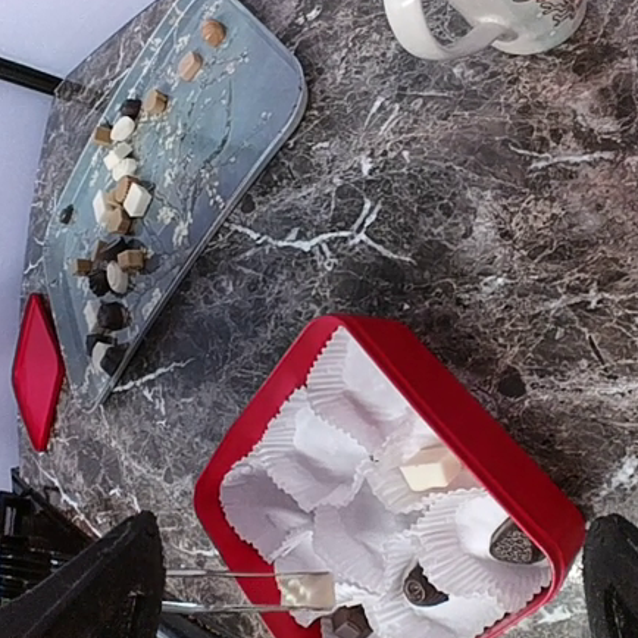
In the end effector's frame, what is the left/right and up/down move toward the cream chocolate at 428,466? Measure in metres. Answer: Right by 0.029 m, down by 0.102 m.
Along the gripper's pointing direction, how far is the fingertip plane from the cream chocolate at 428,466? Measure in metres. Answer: 0.128 m.
